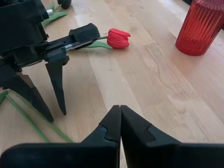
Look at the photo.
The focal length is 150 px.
[INFO] the red tulip near (118, 38) width (real): 4 cm.
